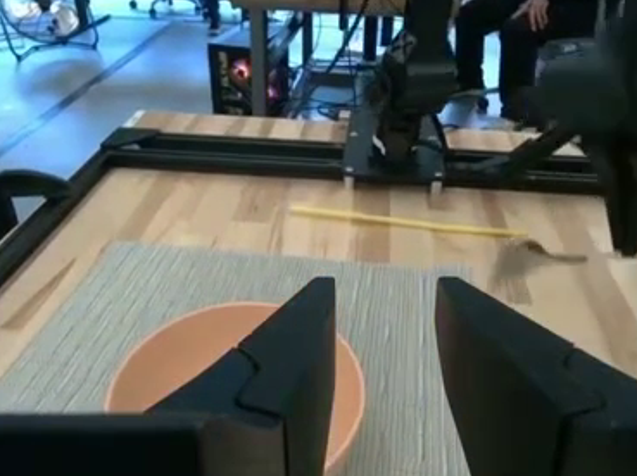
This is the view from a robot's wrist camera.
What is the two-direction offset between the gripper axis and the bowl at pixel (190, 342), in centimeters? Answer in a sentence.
The sideways and vertical offset from the gripper's axis to the bowl at pixel (190, 342) is 11.0 centimeters to the left and 15.6 centimeters down.
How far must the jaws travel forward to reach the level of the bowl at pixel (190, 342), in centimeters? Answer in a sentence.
The forward distance from the fingertips along the gripper's axis to the bowl at pixel (190, 342) is 22.4 centimeters.
